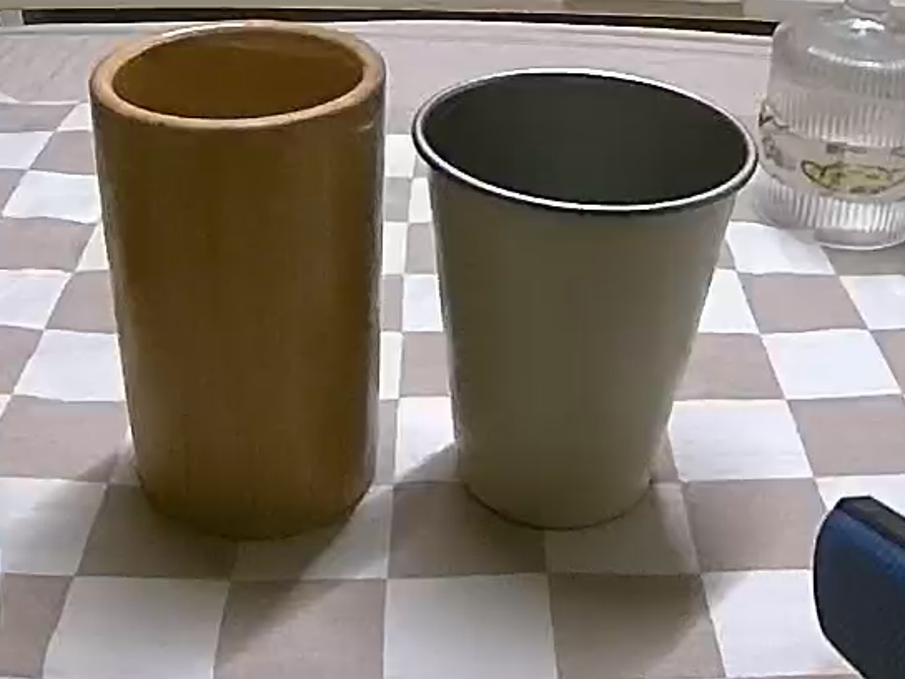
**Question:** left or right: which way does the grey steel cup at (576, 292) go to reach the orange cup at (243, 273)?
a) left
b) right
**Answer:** a) left

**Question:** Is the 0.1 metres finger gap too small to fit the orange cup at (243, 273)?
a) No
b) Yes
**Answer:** a) No

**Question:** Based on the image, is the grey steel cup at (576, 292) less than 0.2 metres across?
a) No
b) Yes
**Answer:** b) Yes

